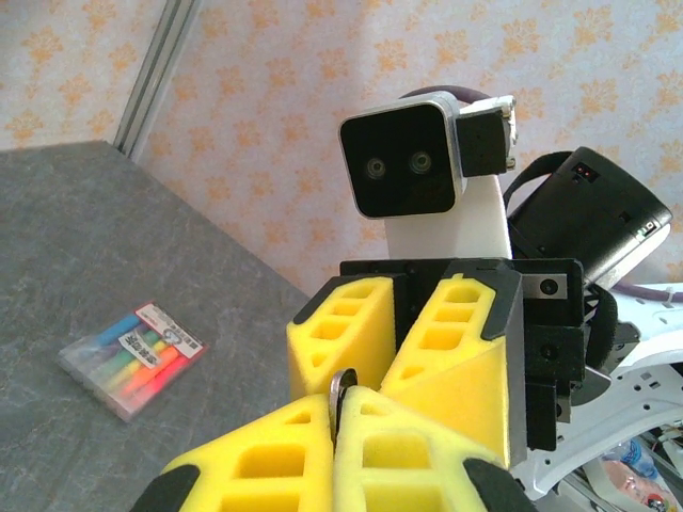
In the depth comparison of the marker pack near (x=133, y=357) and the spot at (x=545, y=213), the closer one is the spot at (x=545, y=213).
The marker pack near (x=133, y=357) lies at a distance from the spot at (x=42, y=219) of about 25 cm.
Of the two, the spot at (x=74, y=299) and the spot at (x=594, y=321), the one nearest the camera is the spot at (x=594, y=321).
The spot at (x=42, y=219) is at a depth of 55 cm.
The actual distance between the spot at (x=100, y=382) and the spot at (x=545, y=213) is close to 42 cm.
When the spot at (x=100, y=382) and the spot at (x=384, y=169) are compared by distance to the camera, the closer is the spot at (x=384, y=169).
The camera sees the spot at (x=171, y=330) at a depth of 51 cm.
